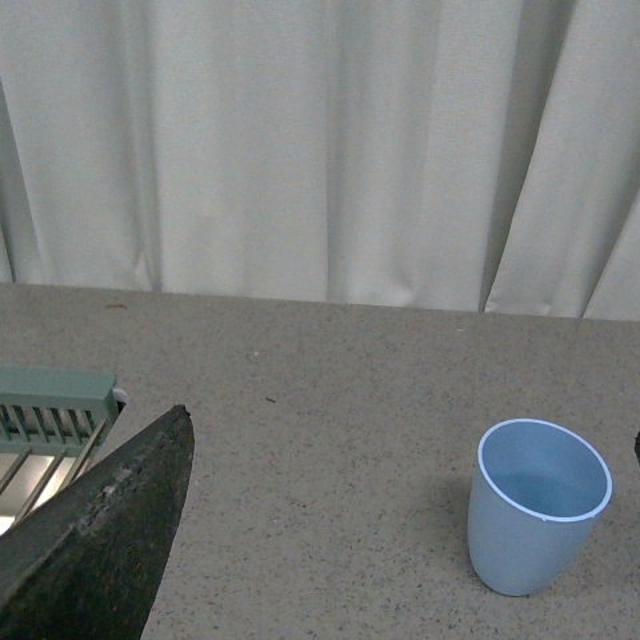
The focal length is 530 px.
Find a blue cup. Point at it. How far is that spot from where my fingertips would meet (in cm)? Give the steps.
Where the fingertips would meet: at (408, 440), depth ≈ 10.2 cm
Blue cup: at (542, 483), depth ≈ 37.2 cm
Forward = object depth − fingertip depth = 37.2 − 10.2 = 27.0 cm
Right of the fingertips ≈ 11.7 cm
Down from the fingertips ≈ 8.7 cm
Total distance = √(forward² + right² + down²) = √(27.0² + 11.7² + 8.7²) = 30.7 cm
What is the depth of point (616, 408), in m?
0.539
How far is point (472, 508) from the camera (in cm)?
34.8
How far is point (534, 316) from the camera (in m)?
0.673
